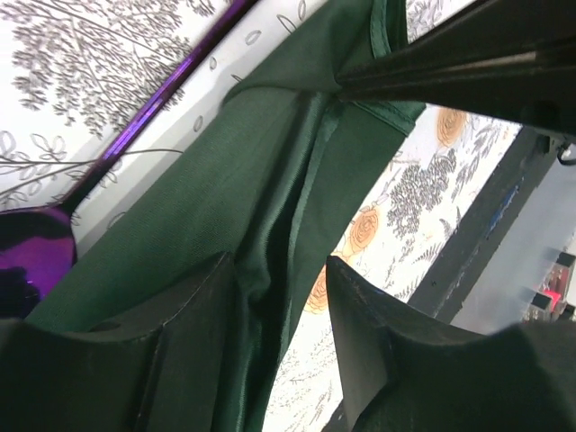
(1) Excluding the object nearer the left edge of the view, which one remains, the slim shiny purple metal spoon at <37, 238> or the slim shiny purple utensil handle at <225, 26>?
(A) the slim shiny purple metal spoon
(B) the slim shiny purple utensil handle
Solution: (B)
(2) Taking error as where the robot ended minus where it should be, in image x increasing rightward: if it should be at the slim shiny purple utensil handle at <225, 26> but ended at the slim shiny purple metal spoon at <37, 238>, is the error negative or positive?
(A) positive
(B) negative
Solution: (B)
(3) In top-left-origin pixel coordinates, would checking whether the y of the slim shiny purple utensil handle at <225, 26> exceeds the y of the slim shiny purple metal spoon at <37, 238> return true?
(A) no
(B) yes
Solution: (A)
